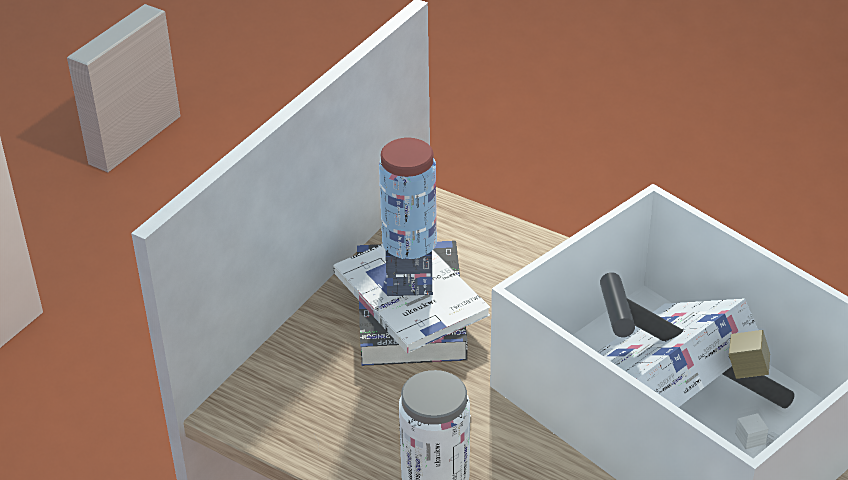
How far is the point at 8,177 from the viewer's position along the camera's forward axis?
3022 millimetres

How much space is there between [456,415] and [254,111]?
225.0cm

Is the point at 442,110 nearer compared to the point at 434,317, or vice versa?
the point at 434,317

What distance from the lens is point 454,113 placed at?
3.822 metres

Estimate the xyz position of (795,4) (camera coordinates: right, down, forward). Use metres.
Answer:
(1.044, -0.662, 4.200)

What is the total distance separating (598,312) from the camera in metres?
2.023

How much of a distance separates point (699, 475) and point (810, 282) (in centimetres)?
30.6

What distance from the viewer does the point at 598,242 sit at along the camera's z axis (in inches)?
76.12

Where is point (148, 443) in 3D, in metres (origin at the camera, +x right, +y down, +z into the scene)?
(-0.547, 0.404, 2.971)

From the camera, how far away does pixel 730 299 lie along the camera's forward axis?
187.2 centimetres

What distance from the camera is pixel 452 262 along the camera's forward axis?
6.794 ft

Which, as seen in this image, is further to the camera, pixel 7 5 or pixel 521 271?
pixel 7 5

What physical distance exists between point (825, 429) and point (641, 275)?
42.9 centimetres

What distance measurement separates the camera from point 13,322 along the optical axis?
3.191 m

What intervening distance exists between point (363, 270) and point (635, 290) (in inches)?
14.85

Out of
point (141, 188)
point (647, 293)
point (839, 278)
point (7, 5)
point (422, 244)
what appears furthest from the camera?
point (7, 5)

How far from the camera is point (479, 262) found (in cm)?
212.4

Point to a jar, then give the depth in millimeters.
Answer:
[408,198], 1874 millimeters
